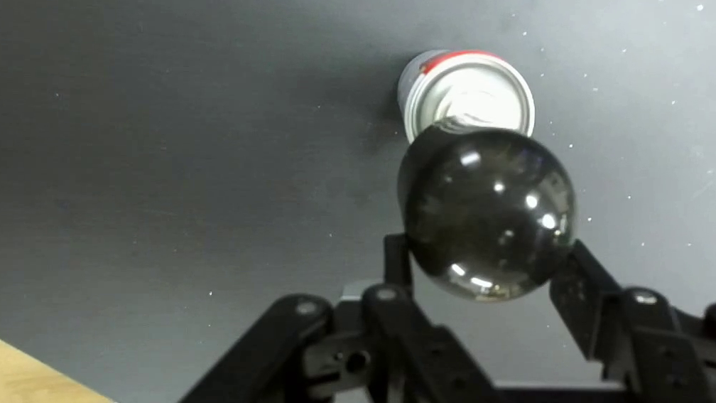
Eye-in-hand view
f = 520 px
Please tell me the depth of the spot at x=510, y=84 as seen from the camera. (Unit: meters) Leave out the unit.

0.204

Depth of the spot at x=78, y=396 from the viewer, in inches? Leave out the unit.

53.4

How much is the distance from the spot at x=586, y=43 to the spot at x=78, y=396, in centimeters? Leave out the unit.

146.0

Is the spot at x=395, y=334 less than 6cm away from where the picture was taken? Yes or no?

no

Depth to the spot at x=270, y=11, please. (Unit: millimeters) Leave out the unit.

336

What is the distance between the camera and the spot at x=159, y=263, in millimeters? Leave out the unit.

391

